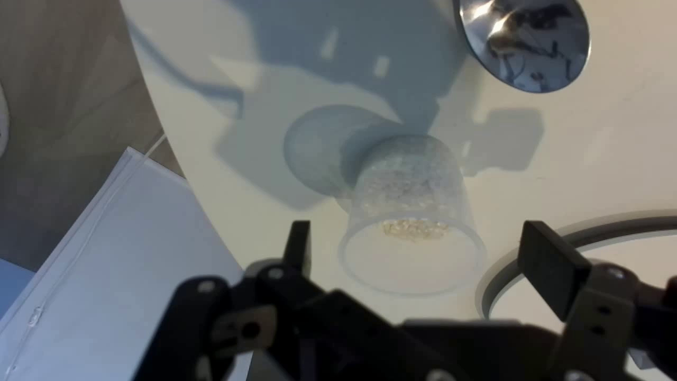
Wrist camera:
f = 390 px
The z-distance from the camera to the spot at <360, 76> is 19 cm.
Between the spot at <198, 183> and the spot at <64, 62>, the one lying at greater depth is the spot at <64, 62>.
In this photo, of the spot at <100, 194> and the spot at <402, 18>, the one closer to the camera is the spot at <402, 18>.
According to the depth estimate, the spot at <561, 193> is 23 cm from the camera.
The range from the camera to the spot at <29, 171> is 144 cm.
